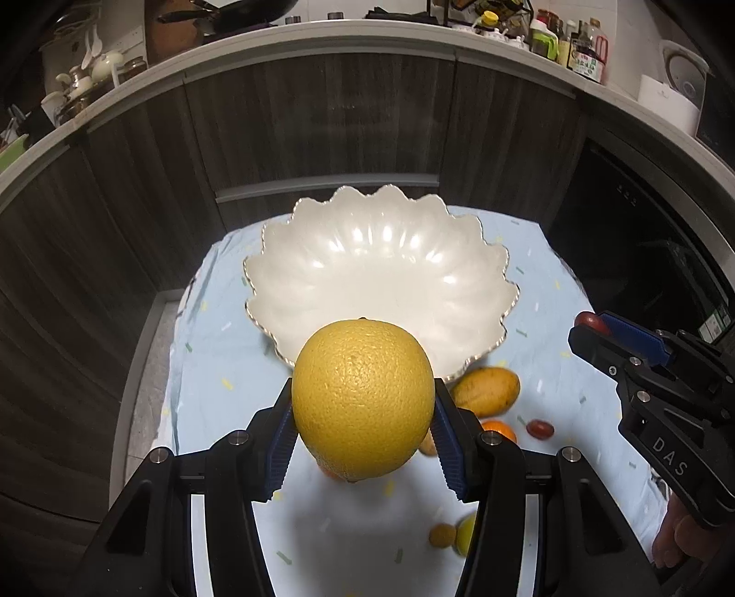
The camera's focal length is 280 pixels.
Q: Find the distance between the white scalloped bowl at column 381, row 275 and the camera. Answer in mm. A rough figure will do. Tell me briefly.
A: 350 mm from the camera.
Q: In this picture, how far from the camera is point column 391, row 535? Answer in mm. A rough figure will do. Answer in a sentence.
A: The camera is 179 mm from point column 391, row 535.
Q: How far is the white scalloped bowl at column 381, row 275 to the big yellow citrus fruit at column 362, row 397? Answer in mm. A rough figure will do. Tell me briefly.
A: 280 mm or so.
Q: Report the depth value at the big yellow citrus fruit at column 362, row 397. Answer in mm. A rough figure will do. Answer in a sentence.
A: It's 80 mm away.
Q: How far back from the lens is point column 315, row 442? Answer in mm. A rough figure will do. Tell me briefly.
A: Depth: 82 mm.
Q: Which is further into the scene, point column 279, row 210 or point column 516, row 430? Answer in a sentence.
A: Point column 279, row 210 is deeper.
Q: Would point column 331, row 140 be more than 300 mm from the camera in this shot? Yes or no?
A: Yes
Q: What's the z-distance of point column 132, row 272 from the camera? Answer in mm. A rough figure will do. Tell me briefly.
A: Estimated at 695 mm.
